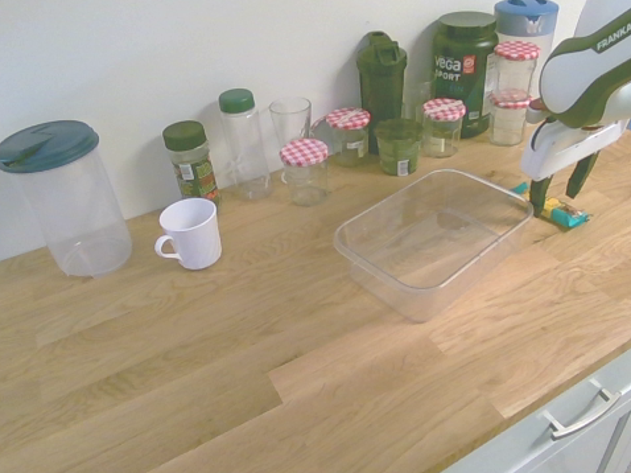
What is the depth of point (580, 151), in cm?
75.6
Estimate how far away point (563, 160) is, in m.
0.743
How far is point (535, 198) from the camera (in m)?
0.807
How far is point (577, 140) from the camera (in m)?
0.739
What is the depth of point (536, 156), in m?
0.713
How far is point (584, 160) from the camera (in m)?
0.815
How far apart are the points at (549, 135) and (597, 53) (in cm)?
18.1
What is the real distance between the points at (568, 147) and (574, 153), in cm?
2.8
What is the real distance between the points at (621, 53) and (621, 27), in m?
0.024
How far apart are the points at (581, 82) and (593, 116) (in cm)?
4.4
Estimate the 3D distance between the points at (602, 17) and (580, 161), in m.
0.260
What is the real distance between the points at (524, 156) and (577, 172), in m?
0.161
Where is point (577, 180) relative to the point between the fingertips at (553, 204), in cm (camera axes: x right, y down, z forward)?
3.5, -3.8, -0.8
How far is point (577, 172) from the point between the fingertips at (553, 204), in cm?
6.2
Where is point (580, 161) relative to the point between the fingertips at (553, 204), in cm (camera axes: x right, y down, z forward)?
3.1, -6.6, -2.6
